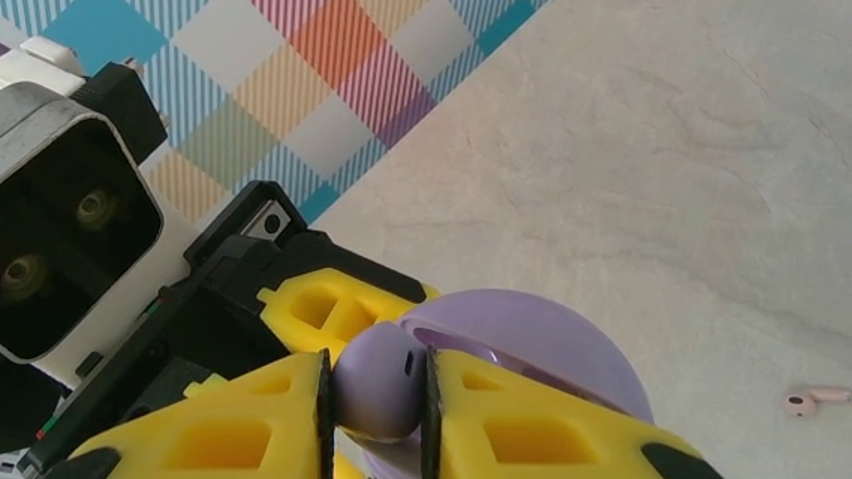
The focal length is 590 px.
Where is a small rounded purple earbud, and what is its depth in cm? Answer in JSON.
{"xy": [379, 371], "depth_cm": 8.1}
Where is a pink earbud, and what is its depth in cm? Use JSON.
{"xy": [801, 400], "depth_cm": 32.4}
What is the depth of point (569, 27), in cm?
63.4
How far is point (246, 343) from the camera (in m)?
0.156
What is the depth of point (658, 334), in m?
0.396
